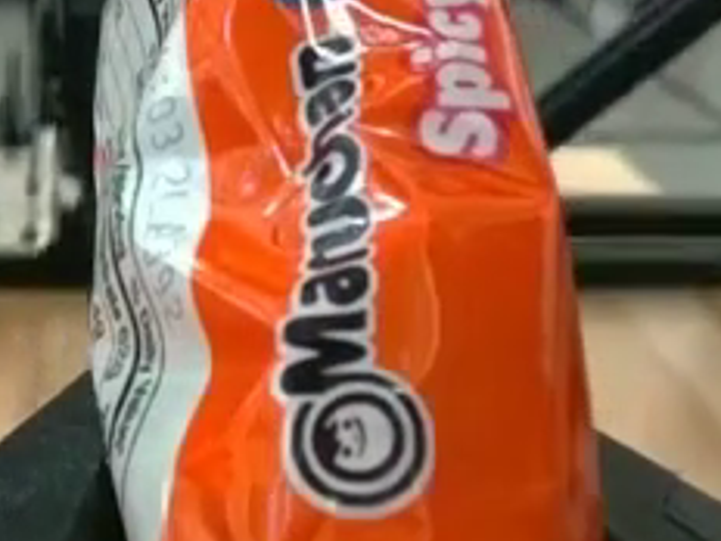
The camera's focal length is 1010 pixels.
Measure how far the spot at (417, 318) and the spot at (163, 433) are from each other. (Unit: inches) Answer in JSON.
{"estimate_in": 0.8}
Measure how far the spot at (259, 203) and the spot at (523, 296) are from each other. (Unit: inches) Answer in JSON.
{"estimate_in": 0.8}
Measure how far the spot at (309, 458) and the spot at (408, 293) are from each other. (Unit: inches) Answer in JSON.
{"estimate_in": 0.5}
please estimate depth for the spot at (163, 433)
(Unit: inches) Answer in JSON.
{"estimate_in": 2.8}
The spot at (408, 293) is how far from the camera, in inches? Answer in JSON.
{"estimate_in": 2.7}
